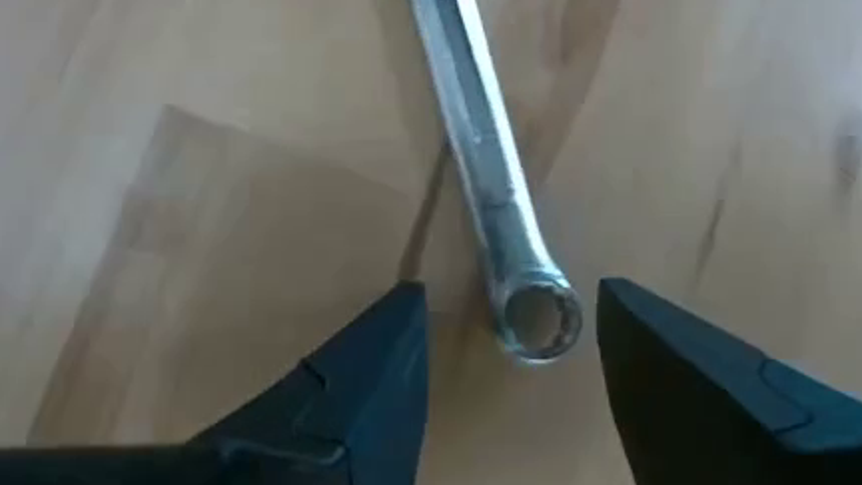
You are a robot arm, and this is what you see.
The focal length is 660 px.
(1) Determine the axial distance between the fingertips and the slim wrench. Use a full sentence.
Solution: For the fingertips to be even with the slim wrench, the arm must advance 0.6 cm.
